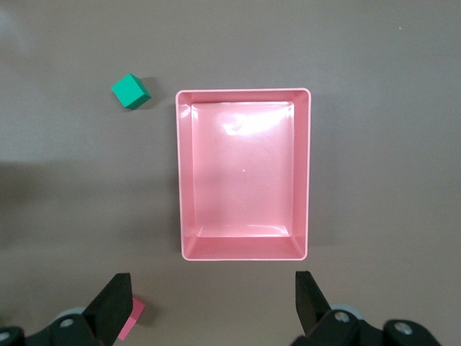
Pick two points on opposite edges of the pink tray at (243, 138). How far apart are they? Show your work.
True span ≈ 32.2 cm
Edge pixels: (243, 90), (243, 259)
Apparent span = 259 - 90 = 169 px
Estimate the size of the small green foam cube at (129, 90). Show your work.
True span ≈ 6.4 cm
Edge pixels: (121, 78), (140, 105)
Apparent span = sqrt((140 - 121)^2 + (105 - 78)^2) = 33 px
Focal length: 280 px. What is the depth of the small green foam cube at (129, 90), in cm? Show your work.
Depth = focal length * true span / apparent span = 280 * 6.4 / 33 = 54.3 cm
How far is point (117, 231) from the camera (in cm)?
64.3
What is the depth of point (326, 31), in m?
0.564
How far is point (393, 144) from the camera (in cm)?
58.9
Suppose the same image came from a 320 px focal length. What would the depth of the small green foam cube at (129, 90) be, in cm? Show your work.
Depth = focal length * true span / apparent span = 320 * 6.4 / 33 = 62.1 cm
